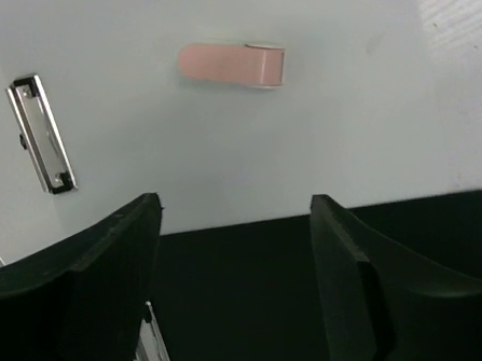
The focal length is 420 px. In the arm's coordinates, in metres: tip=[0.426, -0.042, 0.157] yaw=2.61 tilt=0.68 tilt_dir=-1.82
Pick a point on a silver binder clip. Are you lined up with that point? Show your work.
Silver binder clip: at (40, 133)
Spot straight below the gripper: (291, 130)
Gap right in the image ~ -0.202 m
Gap up in the image ~ -0.008 m
Image right, in the arm's axes = (cos(yaw), sin(yaw)) = (cos(2.61), sin(2.61)) = (-0.862, 0.507)
Image up, in the arm's axes = (-sin(yaw), cos(yaw)) = (-0.507, -0.862)
Move = gap right * image right + gap up * image up = -0.202 * (-0.862, 0.507) + (-0.008) * (-0.507, -0.862) = (0.178, -0.096) m
Target = tip + move = (0.426, -0.042) + (0.178, -0.096) = (0.604, -0.138) m
Length of the move = sqrt(0.178**2 + (-0.096)**2) = 0.202 m
Lined up (within 0.02 m)? 0.202 >= 0.02, so no
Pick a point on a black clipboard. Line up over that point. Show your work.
Black clipboard: at (270, 302)
Spot straight below the gripper: (291, 130)
Gap right in the image ~ -0.015 m
Gap up in the image ~ -0.138 m
Image right, in the arm's axes = (cos(yaw), sin(yaw)) = (cos(2.61), sin(2.61)) = (-0.862, 0.507)
Image up, in the arm's axes = (-sin(yaw), cos(yaw)) = (-0.507, -0.862)
Move = gap right * image right + gap up * image up = -0.015 * (-0.862, 0.507) + (-0.138) * (-0.507, -0.862) = (0.083, 0.111) m
Target = tip + move = (0.426, -0.042) + (0.083, 0.111) = (0.509, 0.069) m
Length of the move = sqrt(0.083**2 + 0.111**2) = 0.139 m
Already lined up (within 0.02 m)? 0.139 >= 0.02, so no
